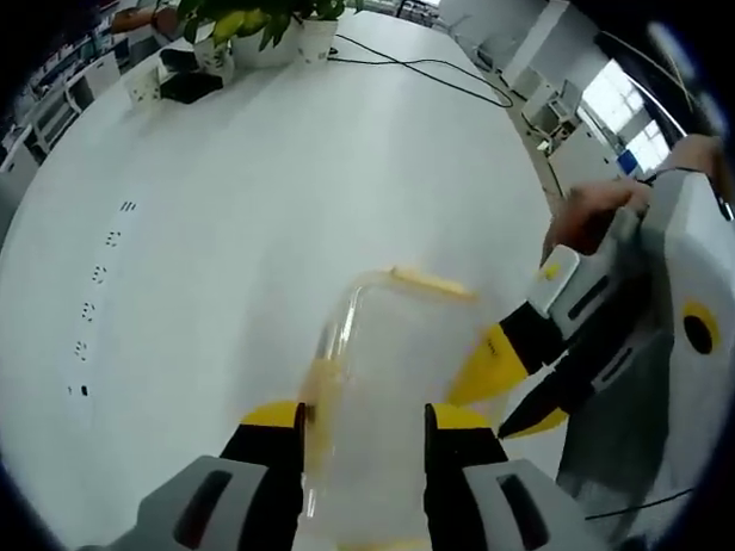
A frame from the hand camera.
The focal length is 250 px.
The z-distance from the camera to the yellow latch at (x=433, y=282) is 238 mm.
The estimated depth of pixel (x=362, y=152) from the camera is 281 mm.
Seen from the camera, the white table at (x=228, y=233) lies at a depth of 206 mm.
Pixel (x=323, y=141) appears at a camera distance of 275 mm.
